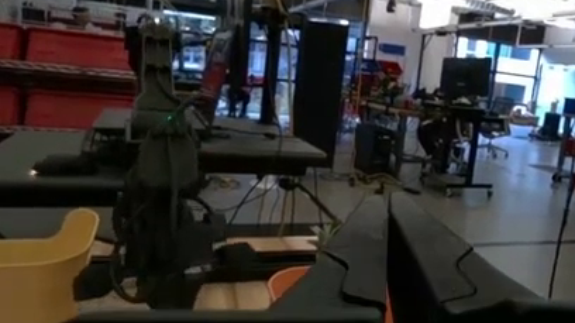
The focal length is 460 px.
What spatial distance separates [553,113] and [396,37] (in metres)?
2.17

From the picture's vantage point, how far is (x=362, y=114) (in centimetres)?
552.2

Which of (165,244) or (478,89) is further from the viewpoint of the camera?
(478,89)

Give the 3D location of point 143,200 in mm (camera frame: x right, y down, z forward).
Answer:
(-143, 39, 477)

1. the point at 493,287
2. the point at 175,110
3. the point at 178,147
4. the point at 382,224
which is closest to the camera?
the point at 493,287

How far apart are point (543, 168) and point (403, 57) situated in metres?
2.21

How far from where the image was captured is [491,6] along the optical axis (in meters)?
5.49

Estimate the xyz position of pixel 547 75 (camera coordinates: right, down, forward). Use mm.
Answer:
(3261, -1074, 5398)

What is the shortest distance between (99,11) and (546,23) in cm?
519.6

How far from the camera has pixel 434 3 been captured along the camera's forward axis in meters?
5.58

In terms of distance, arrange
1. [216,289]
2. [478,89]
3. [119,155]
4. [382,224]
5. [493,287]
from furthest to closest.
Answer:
1. [478,89]
2. [119,155]
3. [216,289]
4. [382,224]
5. [493,287]

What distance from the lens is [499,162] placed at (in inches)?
223.78

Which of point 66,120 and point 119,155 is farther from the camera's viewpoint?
point 66,120

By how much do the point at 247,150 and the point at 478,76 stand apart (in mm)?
4023

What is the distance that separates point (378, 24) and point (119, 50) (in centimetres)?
391.1

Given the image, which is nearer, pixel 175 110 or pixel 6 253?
pixel 175 110

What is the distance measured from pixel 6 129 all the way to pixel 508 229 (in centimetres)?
351.8

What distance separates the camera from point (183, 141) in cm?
48.4

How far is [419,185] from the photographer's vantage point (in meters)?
4.72

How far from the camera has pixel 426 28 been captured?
5608 millimetres

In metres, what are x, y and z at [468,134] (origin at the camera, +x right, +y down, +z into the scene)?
(1.920, -0.282, 4.686)

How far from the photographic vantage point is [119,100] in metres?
2.52

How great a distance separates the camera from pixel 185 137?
1.603 feet
